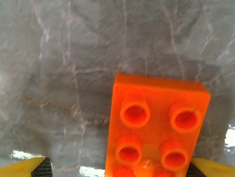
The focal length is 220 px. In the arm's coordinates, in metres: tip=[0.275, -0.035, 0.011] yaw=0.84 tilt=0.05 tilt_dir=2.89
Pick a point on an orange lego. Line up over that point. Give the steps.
Orange lego: at (153, 148)
Going straight down, the gripper lands at: (117, 167)
Offset right in the image ≈ 0.013 m
Offset up in the image ≈ 0.018 m
Image right, in the arm's axes = (cos(yaw), sin(yaw)) = (cos(0.84), sin(0.84)) = (0.667, 0.745)
Image up, in the arm's axes = (-sin(yaw), cos(yaw)) = (-0.745, 0.667)
Move = offset right × image right + offset up × image up = 0.013 × (0.667, 0.745) + 0.018 × (-0.745, 0.667) = (-0.005, 0.022) m
New position = tip + move = (0.275, -0.035) + (-0.005, 0.022) = (0.270, -0.013) m
Length of the move = √((-0.005)² + 0.022²) = 0.023 m
Lined up before moving (within 0.02 m)? 0.023 ≥ 0.02, so no
